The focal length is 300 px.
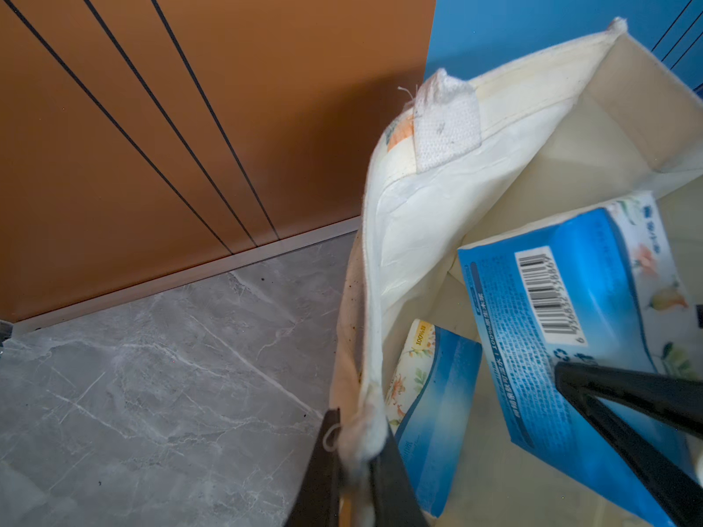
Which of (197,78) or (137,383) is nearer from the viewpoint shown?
(197,78)

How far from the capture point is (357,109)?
0.998 ft

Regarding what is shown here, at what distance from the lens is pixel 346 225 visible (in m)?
0.447

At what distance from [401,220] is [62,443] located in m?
0.455

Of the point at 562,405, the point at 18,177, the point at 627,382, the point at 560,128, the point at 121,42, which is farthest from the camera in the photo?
the point at 18,177

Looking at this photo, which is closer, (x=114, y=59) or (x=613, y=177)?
(x=613, y=177)

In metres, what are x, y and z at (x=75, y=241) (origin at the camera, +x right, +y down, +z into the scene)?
(-0.309, -0.024, 0.339)

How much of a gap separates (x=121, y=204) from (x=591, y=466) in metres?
0.427

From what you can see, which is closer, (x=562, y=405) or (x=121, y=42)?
(x=562, y=405)

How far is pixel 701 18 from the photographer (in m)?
0.331

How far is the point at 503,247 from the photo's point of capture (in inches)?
6.27

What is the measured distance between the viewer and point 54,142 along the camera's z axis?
0.799 feet

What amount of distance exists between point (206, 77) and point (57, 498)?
43.6cm

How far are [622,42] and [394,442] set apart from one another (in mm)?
211

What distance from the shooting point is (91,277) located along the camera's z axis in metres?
0.400

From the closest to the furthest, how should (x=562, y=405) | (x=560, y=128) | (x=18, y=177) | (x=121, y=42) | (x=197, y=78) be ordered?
(x=562, y=405) < (x=560, y=128) < (x=121, y=42) < (x=197, y=78) < (x=18, y=177)

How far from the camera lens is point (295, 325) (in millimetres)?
387

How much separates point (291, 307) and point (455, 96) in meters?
0.315

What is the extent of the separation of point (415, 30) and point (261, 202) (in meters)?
0.242

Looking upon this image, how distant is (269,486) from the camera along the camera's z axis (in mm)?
320

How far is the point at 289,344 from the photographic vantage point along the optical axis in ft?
1.240

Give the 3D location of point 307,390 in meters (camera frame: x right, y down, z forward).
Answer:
(-0.052, 0.141, 0.356)

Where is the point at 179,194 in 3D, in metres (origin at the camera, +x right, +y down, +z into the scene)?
(-0.189, -0.072, 0.329)
